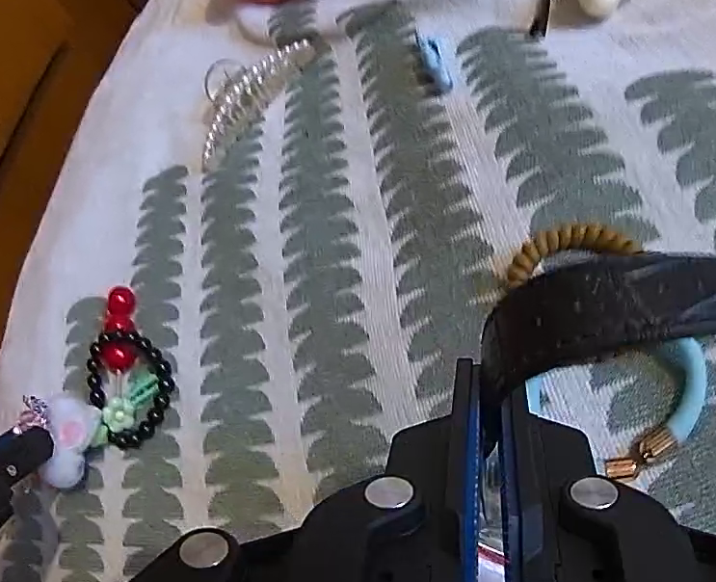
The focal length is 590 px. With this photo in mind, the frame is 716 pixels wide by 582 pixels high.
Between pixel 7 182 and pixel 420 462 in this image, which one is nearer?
pixel 420 462

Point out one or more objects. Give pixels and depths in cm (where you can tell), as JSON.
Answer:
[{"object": "black wristwatch strap", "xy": [649, 299], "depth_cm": 8.9}, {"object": "tan coil hair tie", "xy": [569, 240]}, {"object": "light-blue bangle", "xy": [687, 395]}]

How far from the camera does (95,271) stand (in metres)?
0.397

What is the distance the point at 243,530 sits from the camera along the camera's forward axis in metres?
0.252

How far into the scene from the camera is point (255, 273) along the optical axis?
31.9 centimetres

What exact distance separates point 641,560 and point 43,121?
131.5 cm

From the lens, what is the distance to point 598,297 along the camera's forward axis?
0.093 m

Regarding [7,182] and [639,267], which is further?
[7,182]

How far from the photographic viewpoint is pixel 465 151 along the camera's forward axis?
26.6 centimetres

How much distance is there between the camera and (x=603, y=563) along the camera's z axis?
0.068 metres

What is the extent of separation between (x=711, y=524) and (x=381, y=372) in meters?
0.138

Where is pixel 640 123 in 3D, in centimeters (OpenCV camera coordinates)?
(11.6, -6.9, 22.2)

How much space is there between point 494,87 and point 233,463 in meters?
0.222

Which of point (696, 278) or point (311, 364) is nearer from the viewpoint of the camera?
point (696, 278)

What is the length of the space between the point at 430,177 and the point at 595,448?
148mm

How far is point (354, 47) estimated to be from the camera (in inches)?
14.76

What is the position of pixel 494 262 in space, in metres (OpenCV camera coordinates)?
(0.054, -0.011, 0.230)

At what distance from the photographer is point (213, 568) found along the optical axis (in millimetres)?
71
